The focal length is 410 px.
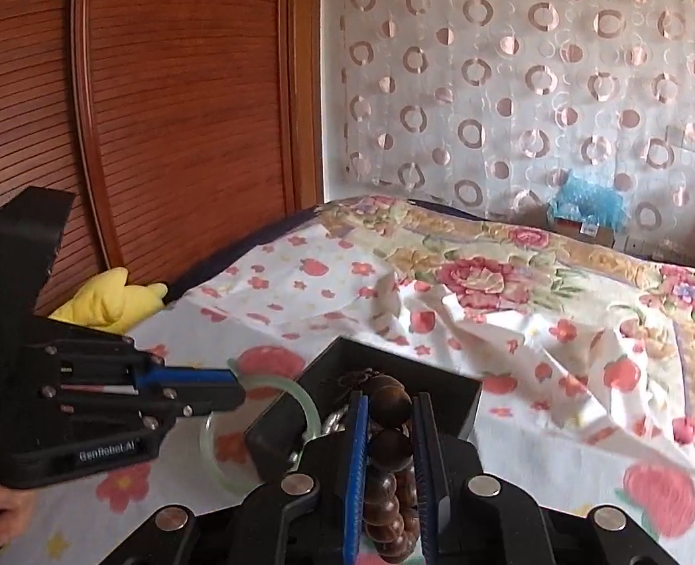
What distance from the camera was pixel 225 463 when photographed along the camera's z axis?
0.297 m

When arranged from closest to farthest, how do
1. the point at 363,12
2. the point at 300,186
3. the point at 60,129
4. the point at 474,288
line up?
the point at 60,129 < the point at 474,288 < the point at 300,186 < the point at 363,12

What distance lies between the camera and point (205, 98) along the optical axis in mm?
994

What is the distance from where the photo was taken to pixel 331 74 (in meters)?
2.124

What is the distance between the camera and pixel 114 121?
0.780 metres

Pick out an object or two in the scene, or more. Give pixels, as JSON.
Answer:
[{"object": "dark wooden bead bracelet", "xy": [388, 441]}, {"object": "bangle", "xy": [209, 454]}]

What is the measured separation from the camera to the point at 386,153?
86.03 inches

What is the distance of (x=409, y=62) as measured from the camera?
1.872m

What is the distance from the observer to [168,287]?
1.012m

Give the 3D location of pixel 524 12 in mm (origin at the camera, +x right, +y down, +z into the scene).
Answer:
(774, -1275, 1465)

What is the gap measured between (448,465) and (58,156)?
0.973m

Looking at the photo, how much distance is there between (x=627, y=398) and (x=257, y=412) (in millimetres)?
579

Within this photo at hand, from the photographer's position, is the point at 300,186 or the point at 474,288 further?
the point at 300,186

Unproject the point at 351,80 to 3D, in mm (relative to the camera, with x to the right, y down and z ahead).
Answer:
(-2, -1124, 2082)

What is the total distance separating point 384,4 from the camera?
178.0 cm

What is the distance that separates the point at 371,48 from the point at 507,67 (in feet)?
2.397

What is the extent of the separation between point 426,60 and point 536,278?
1.356 m

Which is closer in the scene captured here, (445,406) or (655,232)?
(445,406)
